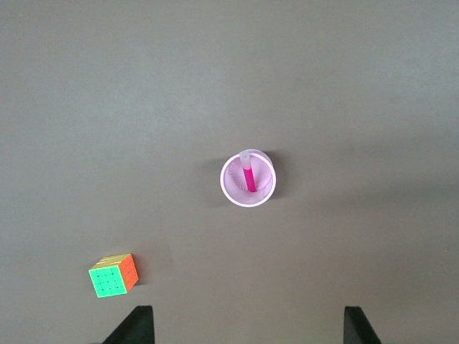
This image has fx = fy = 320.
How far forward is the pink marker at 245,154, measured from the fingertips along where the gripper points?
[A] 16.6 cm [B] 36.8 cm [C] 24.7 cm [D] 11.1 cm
B

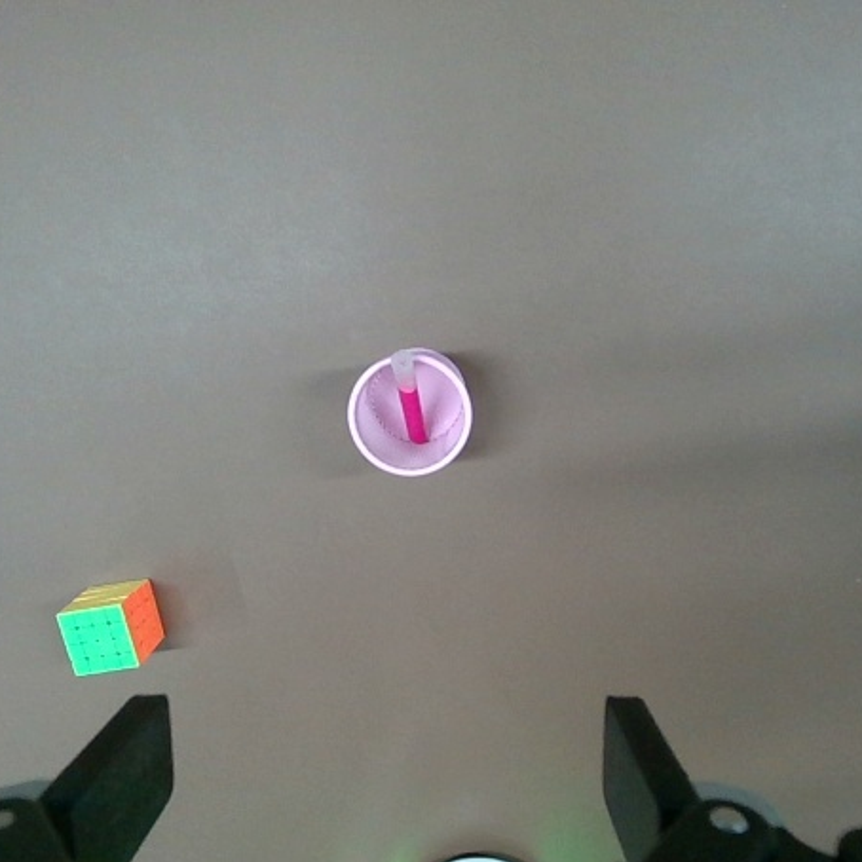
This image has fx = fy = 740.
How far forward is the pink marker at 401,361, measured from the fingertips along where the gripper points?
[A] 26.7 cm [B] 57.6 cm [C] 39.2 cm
C

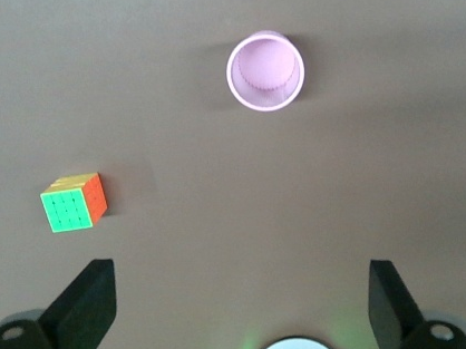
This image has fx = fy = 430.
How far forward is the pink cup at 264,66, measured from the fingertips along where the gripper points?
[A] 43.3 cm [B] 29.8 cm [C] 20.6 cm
A

